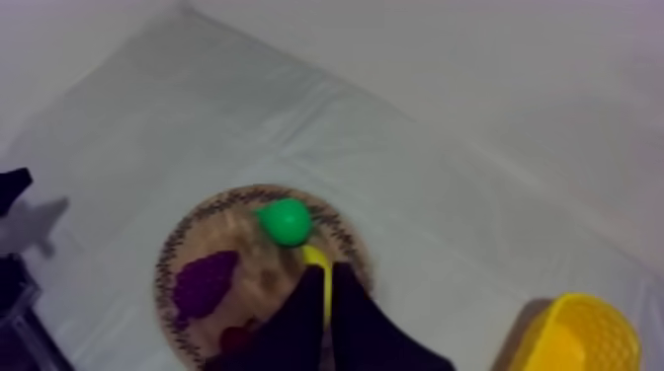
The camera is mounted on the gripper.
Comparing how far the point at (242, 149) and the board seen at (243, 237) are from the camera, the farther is the point at (242, 149).
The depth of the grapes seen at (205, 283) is 45.8 centimetres.
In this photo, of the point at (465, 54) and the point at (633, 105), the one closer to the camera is the point at (633, 105).
